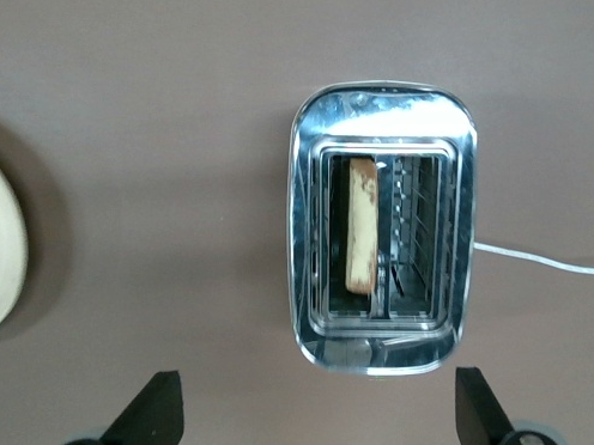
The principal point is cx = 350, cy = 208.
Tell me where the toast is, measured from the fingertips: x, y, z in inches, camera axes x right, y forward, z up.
(0.9, 7.9, 1.8)
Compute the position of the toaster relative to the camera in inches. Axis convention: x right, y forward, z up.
(1.0, 15.4, -1.1)
